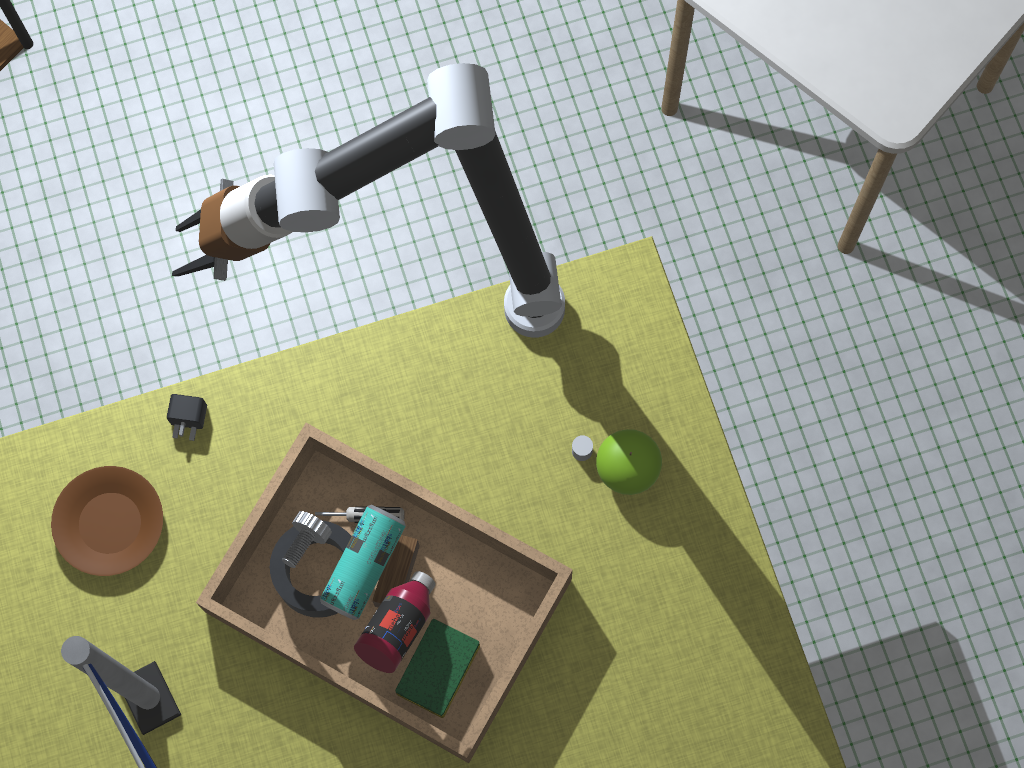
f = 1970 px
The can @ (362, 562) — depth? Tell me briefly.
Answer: I'd estimate 2.37 m.
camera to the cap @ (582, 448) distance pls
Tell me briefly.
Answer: Close to 2.49 m.
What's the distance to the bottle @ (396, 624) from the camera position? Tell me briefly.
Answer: Looks like 2.35 m.
